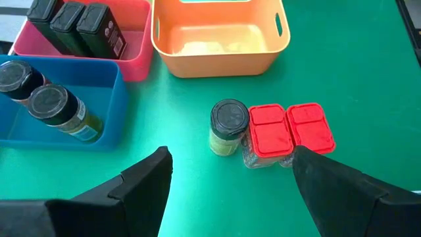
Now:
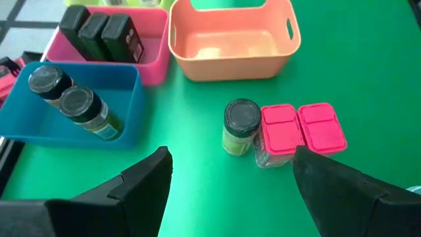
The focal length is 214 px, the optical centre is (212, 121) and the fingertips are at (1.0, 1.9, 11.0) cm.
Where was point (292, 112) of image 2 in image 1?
[281, 112]
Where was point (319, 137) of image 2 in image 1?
[308, 138]
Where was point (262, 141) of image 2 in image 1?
[250, 142]
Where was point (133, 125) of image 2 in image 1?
[113, 125]
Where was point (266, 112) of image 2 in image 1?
[254, 113]
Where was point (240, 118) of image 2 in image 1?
[227, 120]
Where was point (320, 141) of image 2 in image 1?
[309, 142]
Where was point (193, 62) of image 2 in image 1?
[178, 58]
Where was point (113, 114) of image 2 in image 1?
[91, 113]
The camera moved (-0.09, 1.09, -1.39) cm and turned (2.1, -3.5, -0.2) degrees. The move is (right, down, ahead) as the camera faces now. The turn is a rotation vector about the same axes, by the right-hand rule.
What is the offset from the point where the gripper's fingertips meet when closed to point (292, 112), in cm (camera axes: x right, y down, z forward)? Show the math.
Match in image 1: (281, 112)
Lens distortion: small
Without the rotation = (281, 112) rotated by (-2.1, 3.5, 0.2) degrees = (296, 120)
Shift in y = 120 - 112 = 8 px, too small to triangulate
Depth ~ 27.9 cm
Right of the camera = (x - centre x) * depth / focal length = (292 - 212) * 27.9 / 214 = 10.4 cm
Down from the camera = (y - centre y) * depth / focal length = (112 - 121) * 27.9 / 214 = -1.2 cm
From the fingertips = (right, down, depth) - fingertips = (10.4, -1.2, 27.9) - (1.0, 1.9, 11.0) = (9.4, -3.1, 16.9) cm
Between the fingers? no
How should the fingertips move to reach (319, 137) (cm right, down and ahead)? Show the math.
Match in image 1: (308, 138)
Lens distortion: small
Without the rotation = (308, 138) rotated by (-2.1, 3.5, 0.2) degrees = (324, 147)
Shift in y = 147 - 137 = 10 px
Pixels from centre = 147 - 121 = 26 px
Depth = (focal length * move down - pixels from centre * move ahead) / shift = (214 * 1.09 - 26 * (-1.39)) / 10 = (233.26 - (-36.14)) / 10 = 269.4 / 10 = 26.9 cm
Right of the camera ~ 13.6 cm
Down from the camera ~ 2.1 cm
From the fingertips = (right, down, depth) - fingertips = (13.6, 2.1, 26.9) - (1.0, 1.9, 11.0) = (12.6, 0.2, 15.9) cm
Between the fingers? no
